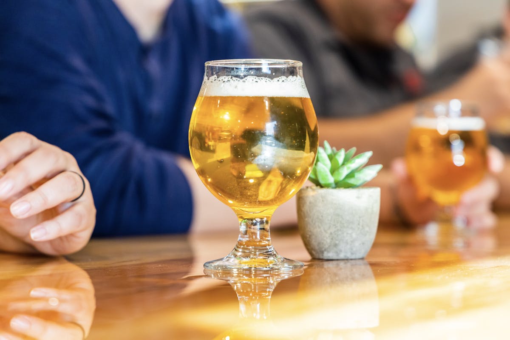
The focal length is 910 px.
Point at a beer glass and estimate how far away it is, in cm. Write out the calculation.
Position in the image: (253, 149)
Opposite edges: (253, 59), (253, 267)
Size in pixels = 267 - 59 = 208 px
True size ≈ 15.1 cm
Distance = focal length × true size / size in pixels = 910 × 15.1 / 208 = 66.1 cm
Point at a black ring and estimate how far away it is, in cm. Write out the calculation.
Position in the image: (83, 185)
Opposite edges: (78, 173), (80, 197)
Size in pixels = √((80 - 78)² + (197 - 173)²) = 24 px
True size ≈ 2.0 cm
Distance = focal length × true size / size in pixels = 910 × 2.0 / 24 = 75.8 cm
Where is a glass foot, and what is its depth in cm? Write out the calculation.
Position in the image: (253, 264)
Opposite edges: (203, 264), (303, 264)
Size in pixels = 303 - 203 = 100 px
True size ≈ 7.4 cm
Distance = focal length × true size / size in pixels = 910 × 7.4 / 100 = 67.3 cm
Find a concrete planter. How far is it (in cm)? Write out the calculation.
Position in the image: (338, 221)
Opposite edges: (298, 223), (378, 218)
Size in pixels = √((378 - 298)² + (223 - 218)²) = 80 px
True size ≈ 6.4 cm
Distance = focal length × true size / size in pixels = 910 × 6.4 / 80 = 72.8 cm
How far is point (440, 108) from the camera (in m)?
1.03
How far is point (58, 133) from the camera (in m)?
0.97
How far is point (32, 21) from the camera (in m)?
1.01
